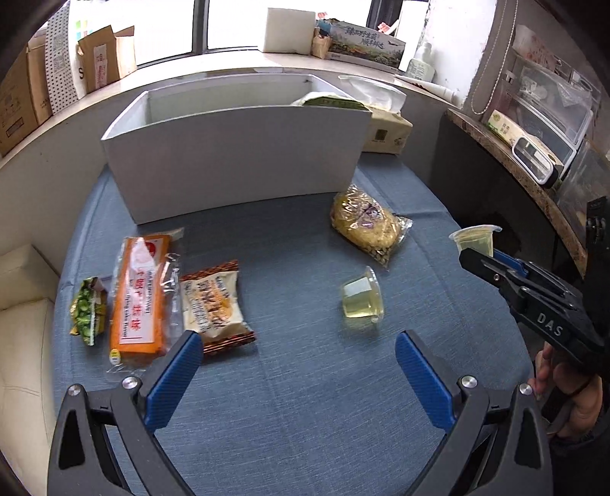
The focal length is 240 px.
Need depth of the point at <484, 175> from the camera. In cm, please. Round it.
76 cm
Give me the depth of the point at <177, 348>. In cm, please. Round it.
9 cm
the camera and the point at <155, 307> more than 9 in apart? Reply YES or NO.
NO
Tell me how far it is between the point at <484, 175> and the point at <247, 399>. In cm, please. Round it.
117 cm
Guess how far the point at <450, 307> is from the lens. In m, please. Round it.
0.22 m
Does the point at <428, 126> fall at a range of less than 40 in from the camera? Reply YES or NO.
YES
